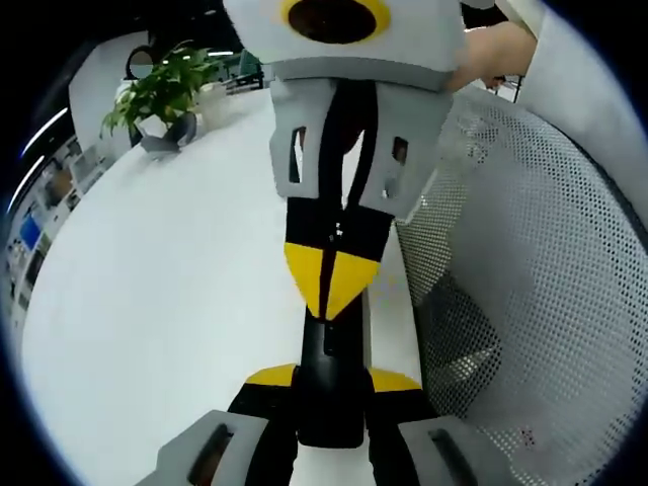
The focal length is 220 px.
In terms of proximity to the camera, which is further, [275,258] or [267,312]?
[275,258]

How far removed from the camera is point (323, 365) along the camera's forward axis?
11.4 centimetres

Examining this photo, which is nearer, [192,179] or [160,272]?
[160,272]

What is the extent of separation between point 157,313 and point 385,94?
0.234m

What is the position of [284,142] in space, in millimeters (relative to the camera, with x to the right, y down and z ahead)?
(-25, -58, 91)

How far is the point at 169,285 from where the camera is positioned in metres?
0.163

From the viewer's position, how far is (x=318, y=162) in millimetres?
92

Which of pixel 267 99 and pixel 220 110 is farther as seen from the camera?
pixel 267 99

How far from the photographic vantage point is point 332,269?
122 millimetres

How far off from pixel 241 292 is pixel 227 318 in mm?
26

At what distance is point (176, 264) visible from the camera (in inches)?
7.01

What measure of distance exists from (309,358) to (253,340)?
48 mm

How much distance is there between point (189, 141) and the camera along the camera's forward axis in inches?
15.64

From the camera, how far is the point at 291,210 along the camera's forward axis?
0.106m

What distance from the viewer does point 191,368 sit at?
0.122 metres

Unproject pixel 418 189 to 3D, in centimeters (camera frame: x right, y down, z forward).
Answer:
(3.8, -3.2, 8.8)

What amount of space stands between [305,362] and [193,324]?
0.336ft

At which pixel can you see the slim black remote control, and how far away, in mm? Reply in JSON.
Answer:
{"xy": [331, 354], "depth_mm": 123}
